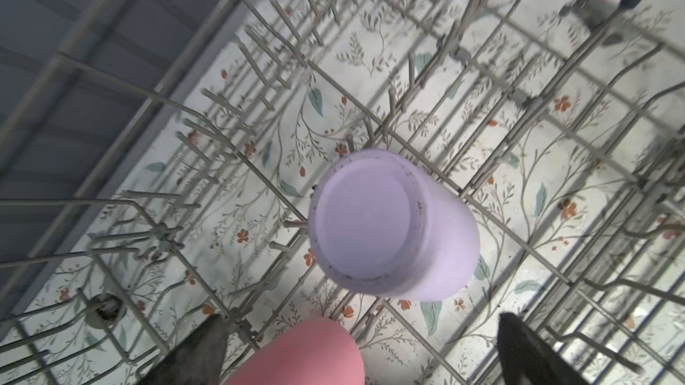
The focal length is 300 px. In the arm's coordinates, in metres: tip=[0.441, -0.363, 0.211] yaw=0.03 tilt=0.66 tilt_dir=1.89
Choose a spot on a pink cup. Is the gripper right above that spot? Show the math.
Pink cup: pixel (297, 384)
Going straight down, the gripper lands at: (374, 304)
Gap right in the picture ≈ -0.055 m
Gap up in the picture ≈ -0.055 m
Picture right, in the arm's axes = (cos(yaw), sin(yaw)) = (cos(0.03), sin(0.03)) = (1.000, 0.030)
Picture up, in the arm's axes = (-sin(yaw), cos(yaw)) = (-0.030, 1.000)
Move = gap right × picture right + gap up × picture up = -0.055 × (1.000, 0.030) + (-0.055) × (-0.030, 1.000) = (-0.053, -0.057) m
Goal = tip + move = (0.441, -0.363) + (-0.053, -0.057) = (0.388, -0.420) m
Distance to move = √((-0.053)² + (-0.057)²) = 0.078 m
Lined up (within 0.02 m)? 0.078 ≥ 0.02, so no
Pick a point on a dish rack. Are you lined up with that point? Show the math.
Dish rack: pixel (658, 193)
Going straight down, the gripper lands at: (374, 304)
Gap right in the picture ≈ 0.188 m
Gap up in the picture ≈ 0.047 m
Picture right, in the arm's axes = (cos(yaw), sin(yaw)) = (cos(0.03), sin(0.03)) = (1.000, 0.030)
Picture up, in the arm's axes = (-sin(yaw), cos(yaw)) = (-0.030, 1.000)
Move = gap right × picture right + gap up × picture up = 0.188 × (1.000, 0.030) + 0.047 × (-0.030, 1.000) = (0.187, 0.053) m
Goal = tip + move = (0.441, -0.363) + (0.187, 0.053) = (0.628, -0.310) m
Distance to move = √(0.187² + 0.053²) = 0.194 m
Lined up (within 0.02 m)? 0.194 ≥ 0.02, so no
